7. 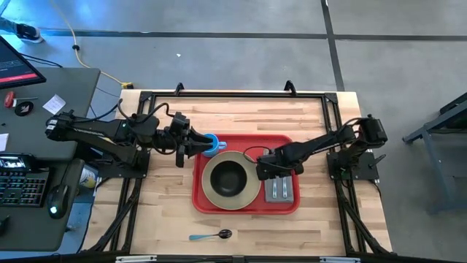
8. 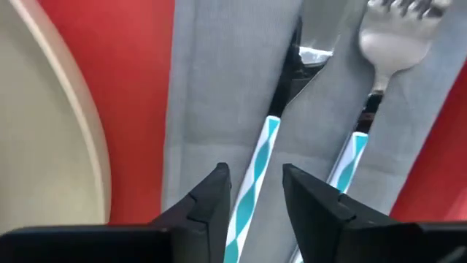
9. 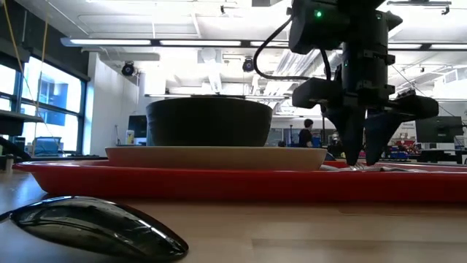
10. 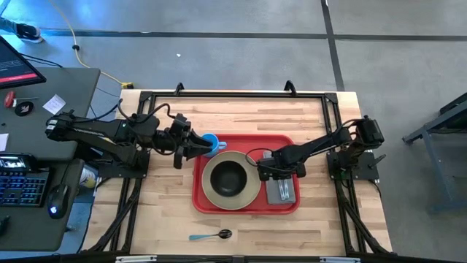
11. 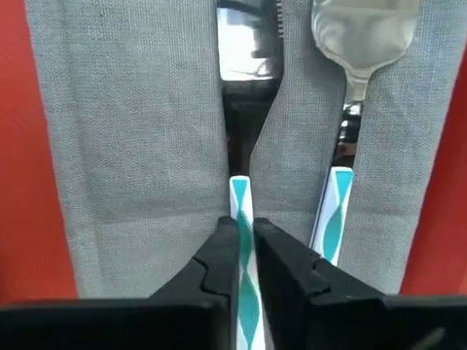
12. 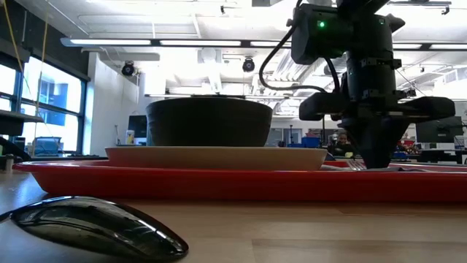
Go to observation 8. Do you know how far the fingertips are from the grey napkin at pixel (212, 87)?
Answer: 4.5 cm
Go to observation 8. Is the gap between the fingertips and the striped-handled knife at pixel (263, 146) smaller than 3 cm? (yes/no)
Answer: yes
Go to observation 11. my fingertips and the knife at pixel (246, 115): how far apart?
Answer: 3.8 cm
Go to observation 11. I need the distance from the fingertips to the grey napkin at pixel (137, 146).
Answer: 4.7 cm
